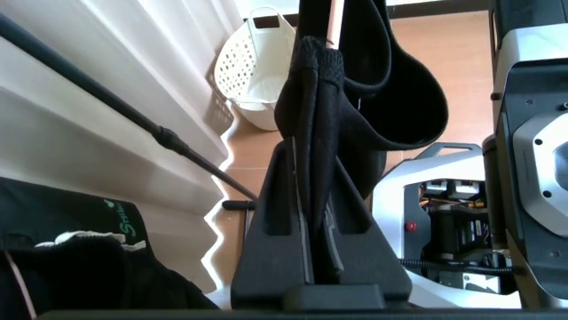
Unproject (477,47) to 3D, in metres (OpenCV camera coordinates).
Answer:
(0.925, -0.533, 1.344)

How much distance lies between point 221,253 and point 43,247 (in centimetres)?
95.8

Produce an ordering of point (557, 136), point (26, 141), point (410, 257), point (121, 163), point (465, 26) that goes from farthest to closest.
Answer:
point (465, 26)
point (410, 257)
point (121, 163)
point (26, 141)
point (557, 136)

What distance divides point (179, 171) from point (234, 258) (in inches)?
19.37

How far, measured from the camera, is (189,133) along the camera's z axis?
104.8 centimetres

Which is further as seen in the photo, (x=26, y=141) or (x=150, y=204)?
(x=150, y=204)

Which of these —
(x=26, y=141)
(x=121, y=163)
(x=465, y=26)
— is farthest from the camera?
(x=465, y=26)

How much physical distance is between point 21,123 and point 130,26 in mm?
359

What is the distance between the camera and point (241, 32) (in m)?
1.234

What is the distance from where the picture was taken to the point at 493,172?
0.424 m

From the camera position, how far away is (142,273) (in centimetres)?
38.3

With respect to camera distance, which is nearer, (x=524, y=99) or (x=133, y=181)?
(x=524, y=99)

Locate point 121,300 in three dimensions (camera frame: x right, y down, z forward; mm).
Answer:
(-181, 157, 320)

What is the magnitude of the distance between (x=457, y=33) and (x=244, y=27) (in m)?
1.029

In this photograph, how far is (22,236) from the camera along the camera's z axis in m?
0.343

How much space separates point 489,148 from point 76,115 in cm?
75.2

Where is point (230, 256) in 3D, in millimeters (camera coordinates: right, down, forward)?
(-222, 414, 1241)

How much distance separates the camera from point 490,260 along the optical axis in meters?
0.883

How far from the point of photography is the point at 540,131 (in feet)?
1.091

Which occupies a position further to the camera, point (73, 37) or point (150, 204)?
point (150, 204)

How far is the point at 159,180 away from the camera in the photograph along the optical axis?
2.856ft

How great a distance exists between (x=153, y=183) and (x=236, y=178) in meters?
0.560

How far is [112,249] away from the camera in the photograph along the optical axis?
0.342m
